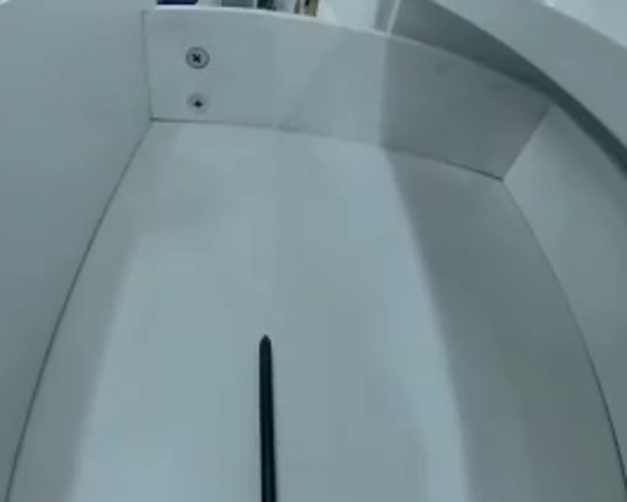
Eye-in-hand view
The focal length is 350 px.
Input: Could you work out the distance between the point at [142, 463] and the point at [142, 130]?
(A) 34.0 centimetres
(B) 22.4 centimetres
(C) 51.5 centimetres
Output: B
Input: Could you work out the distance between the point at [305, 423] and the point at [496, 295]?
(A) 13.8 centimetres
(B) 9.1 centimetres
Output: A
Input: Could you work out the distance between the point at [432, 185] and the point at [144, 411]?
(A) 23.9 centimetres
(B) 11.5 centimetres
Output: A
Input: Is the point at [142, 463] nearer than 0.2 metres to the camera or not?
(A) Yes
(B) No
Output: A
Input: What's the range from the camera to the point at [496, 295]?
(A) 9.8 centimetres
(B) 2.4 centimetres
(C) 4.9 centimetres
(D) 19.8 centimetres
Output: D
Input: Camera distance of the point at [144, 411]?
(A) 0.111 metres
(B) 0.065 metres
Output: A
